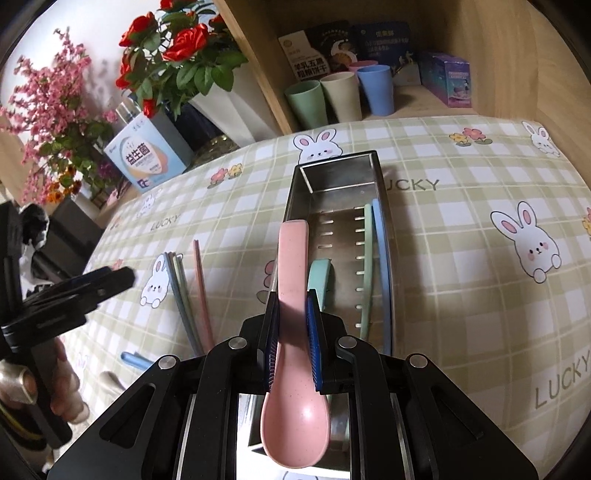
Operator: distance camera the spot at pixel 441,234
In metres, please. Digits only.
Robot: 0.183
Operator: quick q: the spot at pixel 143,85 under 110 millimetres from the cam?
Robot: No.
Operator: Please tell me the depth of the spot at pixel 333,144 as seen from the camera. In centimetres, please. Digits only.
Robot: 33.3
